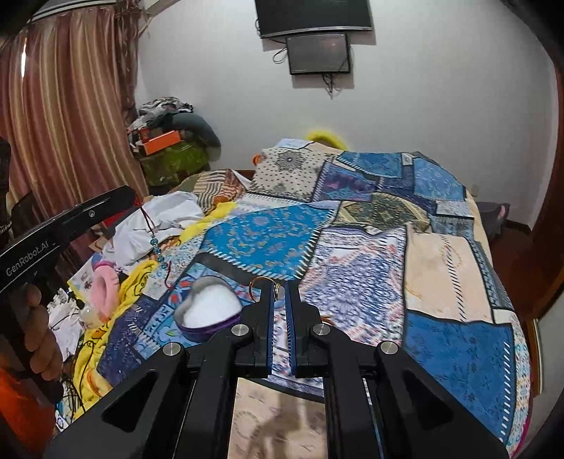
[request] Tell which is farther away: pixel x=226, y=142 or pixel x=240, y=246.
[reply] pixel x=226, y=142
[request] What's the distance to pixel x=201, y=179 from the camera position in m? Digits only.
[reply] 1.196
[request] Which is nearer to the camera, would you say: pixel x=293, y=57 or pixel x=419, y=245?
[reply] pixel x=419, y=245
[request] Where along the depth axis is pixel x=102, y=324, counting from the camera in m? Digits only.
[reply] 0.463
[request] Along the viewing direction, how far away is pixel x=163, y=214 in m? Digits only.
[reply] 0.871
[request] Between pixel x=226, y=142 and pixel x=201, y=179, what's the distance in m? Digits only.
[reply] 0.685
